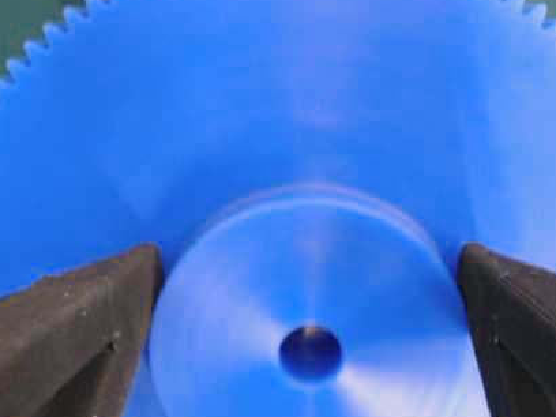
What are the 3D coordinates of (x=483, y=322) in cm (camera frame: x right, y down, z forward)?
(3.4, 1.9, 14.3)

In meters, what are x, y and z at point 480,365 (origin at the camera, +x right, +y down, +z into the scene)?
(0.035, 0.027, 0.147)

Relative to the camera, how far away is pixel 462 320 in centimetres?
15.5

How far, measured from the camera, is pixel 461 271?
0.16 metres

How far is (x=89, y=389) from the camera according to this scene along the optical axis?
0.471ft

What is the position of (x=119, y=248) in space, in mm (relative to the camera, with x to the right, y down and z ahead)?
(-31, 8, 170)

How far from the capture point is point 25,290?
0.14 meters

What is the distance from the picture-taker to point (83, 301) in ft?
0.44

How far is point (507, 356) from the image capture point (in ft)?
0.43

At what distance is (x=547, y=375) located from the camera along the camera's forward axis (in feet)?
0.37

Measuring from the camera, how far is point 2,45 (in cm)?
26.5

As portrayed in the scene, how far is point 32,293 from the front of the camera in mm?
135
